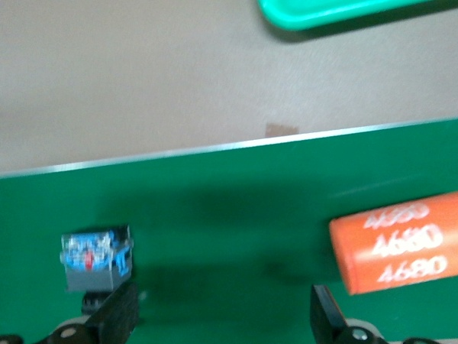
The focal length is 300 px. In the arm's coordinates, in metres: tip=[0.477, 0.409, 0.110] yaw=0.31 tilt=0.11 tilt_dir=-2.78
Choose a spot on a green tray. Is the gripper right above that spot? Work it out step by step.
Green tray: at (288, 14)
Going straight down, the gripper lands at: (237, 262)
Gap right in the image ~ 0.037 m
Gap up in the image ~ 0.180 m
Image right, in the arm's axes = (cos(yaw), sin(yaw)) = (cos(0.31), sin(0.31)) = (0.952, 0.305)
Image up, in the arm's axes = (-sin(yaw), cos(yaw)) = (-0.305, 0.952)
Move = gap right * image right + gap up * image up = 0.037 * (0.952, 0.305) + 0.180 * (-0.305, 0.952) = (-0.020, 0.183) m
Target = tip + move = (0.477, 0.409) + (-0.020, 0.183) = (0.457, 0.592) m
Length of the move = sqrt((-0.020)**2 + 0.183**2) = 0.184 m
Lined up (within 0.02 m)? 0.184 >= 0.02, so no
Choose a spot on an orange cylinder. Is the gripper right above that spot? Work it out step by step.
Orange cylinder: at (430, 238)
Going straight down, the gripper lands at: (237, 262)
Gap right in the image ~ 0.115 m
Gap up in the image ~ 0.027 m
Image right, in the arm's axes = (cos(yaw), sin(yaw)) = (cos(0.31), sin(0.31)) = (0.952, 0.305)
Image up, in the arm's axes = (-sin(yaw), cos(yaw)) = (-0.305, 0.952)
Move = gap right * image right + gap up * image up = 0.115 * (0.952, 0.305) + 0.027 * (-0.305, 0.952) = (0.101, 0.061) m
Target = tip + move = (0.477, 0.409) + (0.101, 0.061) = (0.578, 0.470) m
Length of the move = sqrt(0.101**2 + 0.061**2) = 0.118 m
Lined up (within 0.02 m)? 0.118 >= 0.02, so no
